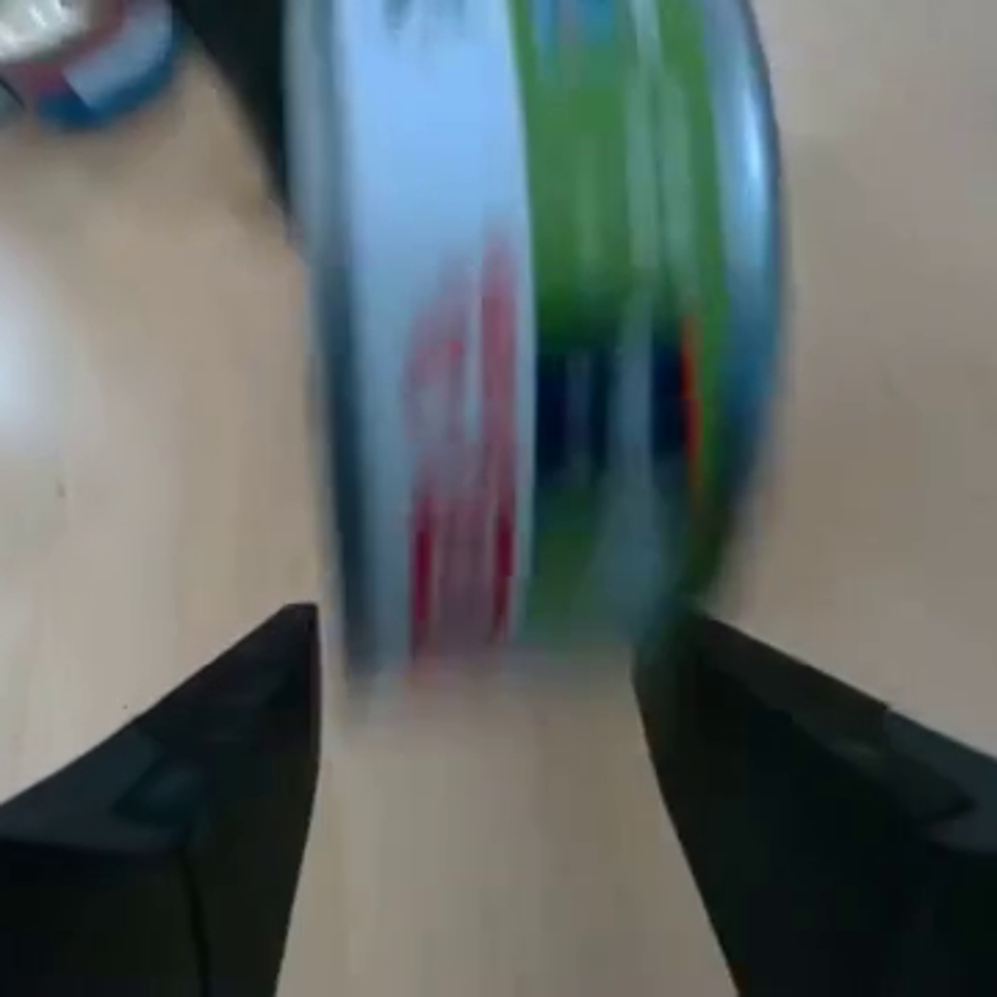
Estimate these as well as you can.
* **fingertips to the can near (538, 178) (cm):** 6
